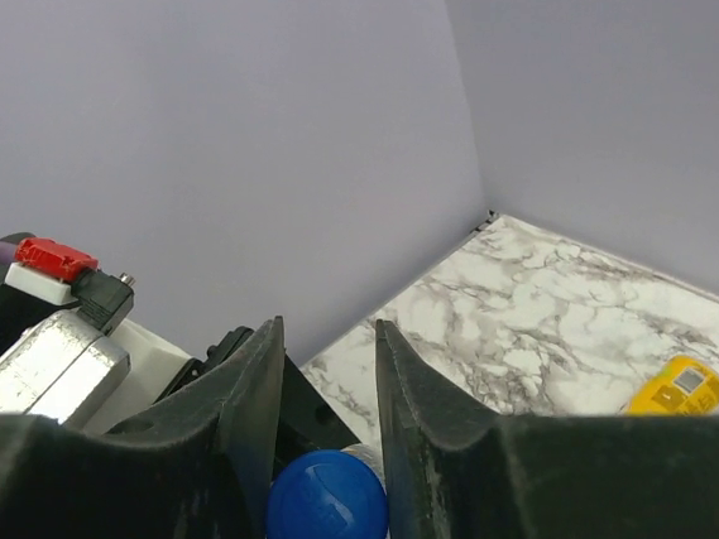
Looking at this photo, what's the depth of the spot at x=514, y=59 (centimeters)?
That's 75.9 cm.
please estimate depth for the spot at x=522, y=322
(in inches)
The depth is 31.1 in.
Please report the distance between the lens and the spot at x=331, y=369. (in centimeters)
The depth is 84.1 cm.
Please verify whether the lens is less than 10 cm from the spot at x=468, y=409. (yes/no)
yes
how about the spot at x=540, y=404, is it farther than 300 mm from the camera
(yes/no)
yes
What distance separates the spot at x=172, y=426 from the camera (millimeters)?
Roughly 74 mm.
